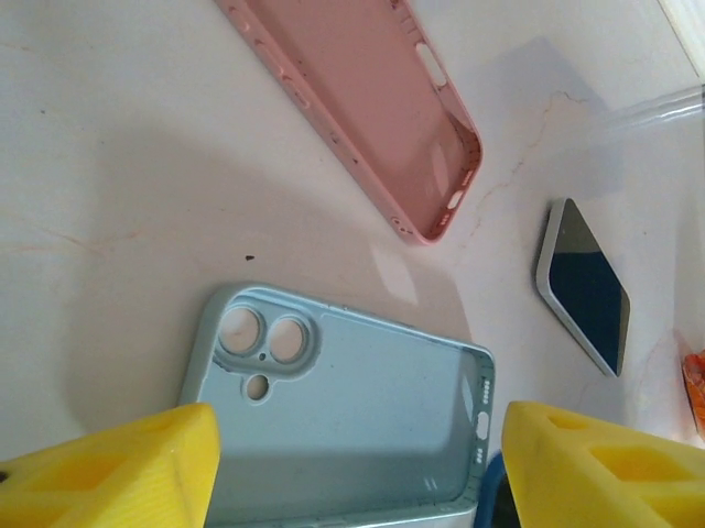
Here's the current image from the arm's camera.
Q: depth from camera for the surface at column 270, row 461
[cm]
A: 14.0 cm
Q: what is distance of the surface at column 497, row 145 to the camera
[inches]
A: 9.7 in
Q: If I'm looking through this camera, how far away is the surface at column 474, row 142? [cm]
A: 21.8 cm
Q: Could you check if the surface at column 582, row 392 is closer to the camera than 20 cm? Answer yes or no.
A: no
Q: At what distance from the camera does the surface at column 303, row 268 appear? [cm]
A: 15.4 cm
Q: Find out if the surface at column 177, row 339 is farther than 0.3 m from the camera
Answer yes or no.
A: no
